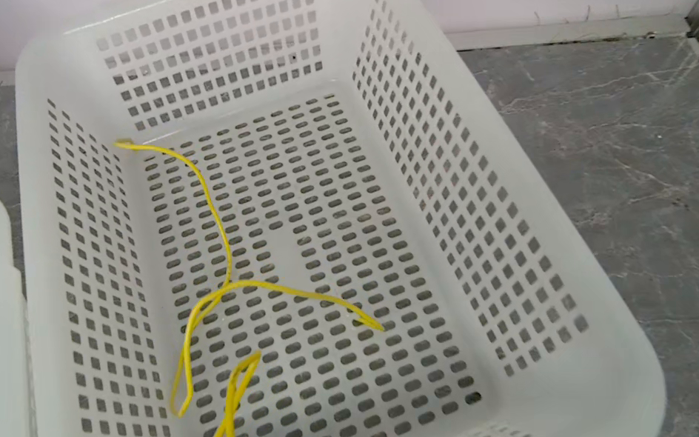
Q: Depth to pixel x=483, y=432, please.
A: about 29.2 cm
Q: Estimate how far from the lens pixel x=403, y=367 is.
A: about 32.4 cm
Q: What depth would a depth sensor at the camera report for pixel x=473, y=264?
A: about 31.9 cm
